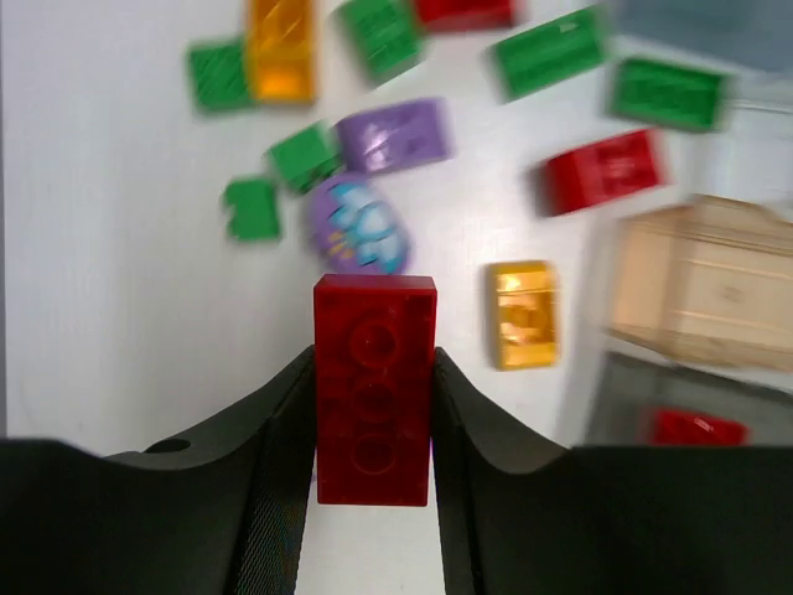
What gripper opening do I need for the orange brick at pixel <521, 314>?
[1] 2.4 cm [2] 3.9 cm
[2]
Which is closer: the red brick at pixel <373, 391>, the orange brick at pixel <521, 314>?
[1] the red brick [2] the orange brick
[1]
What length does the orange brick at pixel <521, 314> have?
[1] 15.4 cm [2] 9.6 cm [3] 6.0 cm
[3]
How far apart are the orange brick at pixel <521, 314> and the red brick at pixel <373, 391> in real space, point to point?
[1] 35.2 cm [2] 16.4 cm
[2]
